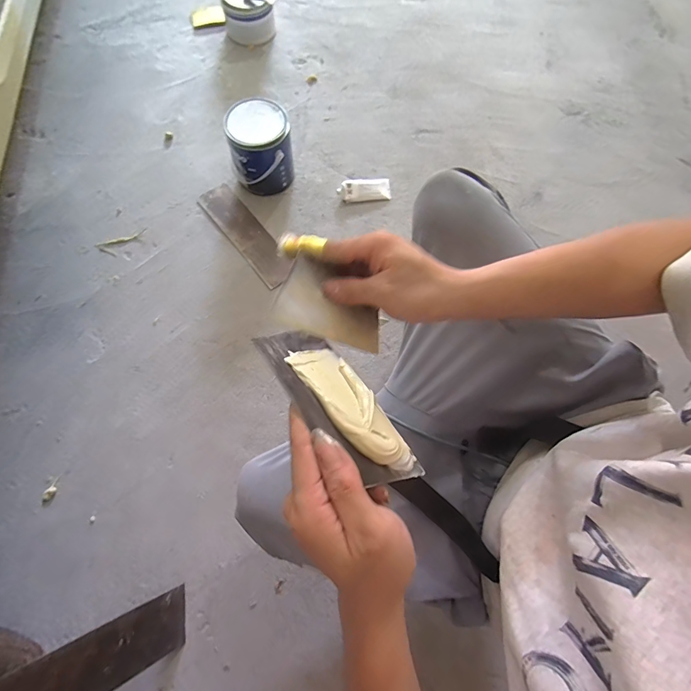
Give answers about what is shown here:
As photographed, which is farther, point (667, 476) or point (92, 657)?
point (92, 657)

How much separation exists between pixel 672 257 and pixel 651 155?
1.062 meters

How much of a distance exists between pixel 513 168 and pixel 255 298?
0.781m

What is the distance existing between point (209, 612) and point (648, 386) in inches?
30.14

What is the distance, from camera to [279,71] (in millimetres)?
1063

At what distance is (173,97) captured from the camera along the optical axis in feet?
3.395

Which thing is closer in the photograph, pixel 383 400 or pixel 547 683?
pixel 547 683

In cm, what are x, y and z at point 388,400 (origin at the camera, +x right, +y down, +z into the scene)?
(5.5, 7.1, 47.5)

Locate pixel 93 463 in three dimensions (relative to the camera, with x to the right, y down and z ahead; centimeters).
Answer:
(-51.1, 23.9, 74.6)

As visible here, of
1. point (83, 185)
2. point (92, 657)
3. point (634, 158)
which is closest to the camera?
point (92, 657)

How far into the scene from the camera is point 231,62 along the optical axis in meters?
1.052

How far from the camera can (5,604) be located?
2.156 feet

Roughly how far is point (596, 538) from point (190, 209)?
1002 mm

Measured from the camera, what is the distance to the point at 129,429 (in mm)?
768

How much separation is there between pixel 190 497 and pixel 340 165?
877 mm

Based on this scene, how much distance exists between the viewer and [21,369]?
0.796 m

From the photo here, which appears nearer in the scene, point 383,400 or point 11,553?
point 383,400

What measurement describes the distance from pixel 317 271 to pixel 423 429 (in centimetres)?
24.4

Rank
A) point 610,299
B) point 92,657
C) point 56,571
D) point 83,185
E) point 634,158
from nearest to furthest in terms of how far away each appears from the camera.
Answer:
point 610,299 → point 92,657 → point 56,571 → point 83,185 → point 634,158

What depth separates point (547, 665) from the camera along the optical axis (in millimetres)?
241

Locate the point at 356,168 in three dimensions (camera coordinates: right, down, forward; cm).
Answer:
(2.8, -47.5, 99.3)

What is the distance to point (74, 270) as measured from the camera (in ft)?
2.863

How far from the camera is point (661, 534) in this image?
22.1 cm
